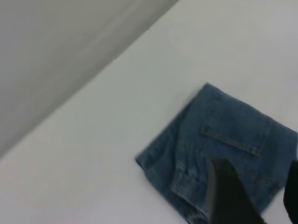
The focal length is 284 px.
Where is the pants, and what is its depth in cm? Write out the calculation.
Position in the image: (223, 135)
Endpoints: (177, 116), (269, 203)
Apparent span = √((269 - 177)² + (203 - 116)²) = 127 px
Real span ≈ 25.0 cm
Distance = focal length × real span / apparent span = 284 × 25.0 / 127 = 55.9 cm
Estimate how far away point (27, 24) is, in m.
0.592
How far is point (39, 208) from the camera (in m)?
0.574
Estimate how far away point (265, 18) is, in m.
0.778
